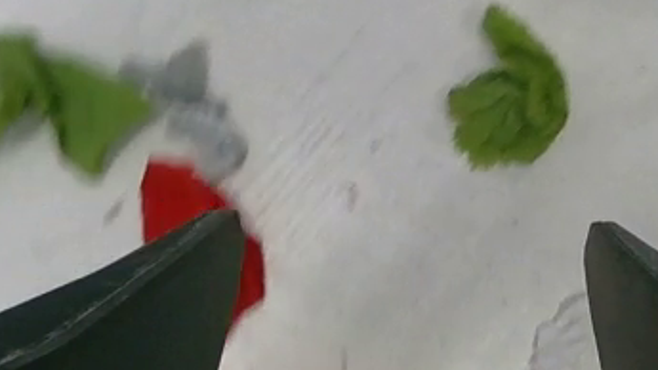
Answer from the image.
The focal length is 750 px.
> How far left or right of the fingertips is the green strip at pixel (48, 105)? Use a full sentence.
I need to move sideways to line up with the green strip at pixel (48, 105), and the move is 6.9 inches to the left.
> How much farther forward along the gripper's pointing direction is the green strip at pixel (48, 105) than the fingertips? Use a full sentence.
Only counting the approach direction, the green strip at pixel (48, 105) is forward of the fingertip plane by 5.9 inches.
